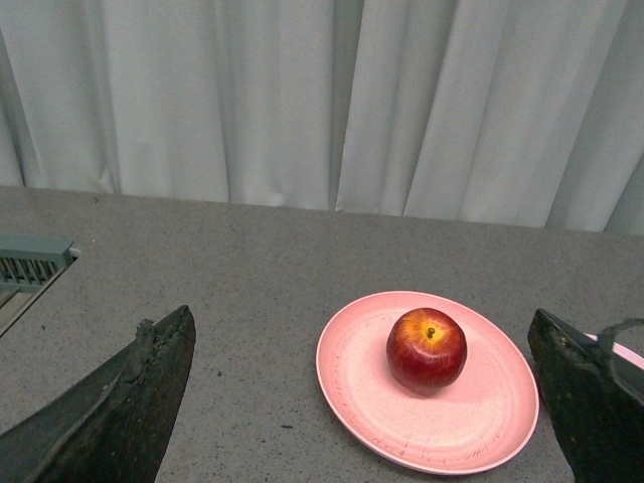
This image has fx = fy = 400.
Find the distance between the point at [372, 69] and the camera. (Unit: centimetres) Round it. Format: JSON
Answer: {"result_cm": 61}
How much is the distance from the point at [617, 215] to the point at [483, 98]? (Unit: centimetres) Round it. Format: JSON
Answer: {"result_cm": 37}
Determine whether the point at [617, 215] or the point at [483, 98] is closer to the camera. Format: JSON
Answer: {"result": "point at [483, 98]"}
